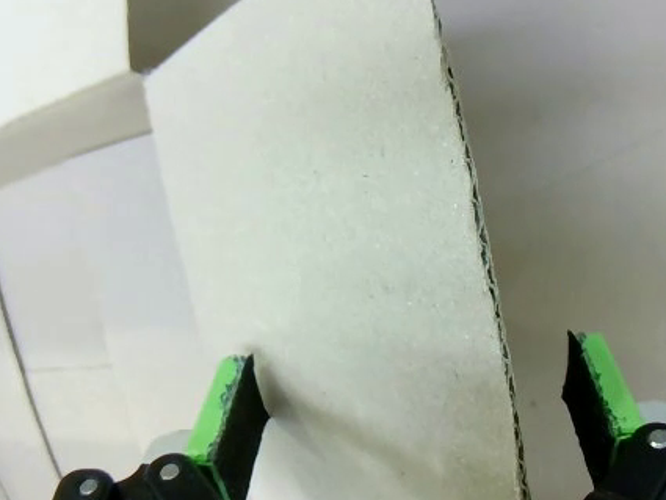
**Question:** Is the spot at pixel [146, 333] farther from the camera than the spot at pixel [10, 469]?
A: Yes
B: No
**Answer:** B

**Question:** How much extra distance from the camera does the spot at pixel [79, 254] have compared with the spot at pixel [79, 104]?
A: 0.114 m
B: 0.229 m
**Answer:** A

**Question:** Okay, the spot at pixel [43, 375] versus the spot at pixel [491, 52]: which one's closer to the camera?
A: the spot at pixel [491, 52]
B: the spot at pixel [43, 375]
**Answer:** A

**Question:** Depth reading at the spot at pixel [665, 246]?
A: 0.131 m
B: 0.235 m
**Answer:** B

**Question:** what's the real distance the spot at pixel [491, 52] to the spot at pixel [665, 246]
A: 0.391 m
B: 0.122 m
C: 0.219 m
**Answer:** B

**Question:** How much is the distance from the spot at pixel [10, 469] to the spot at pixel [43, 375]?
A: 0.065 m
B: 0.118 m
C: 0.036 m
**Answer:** B

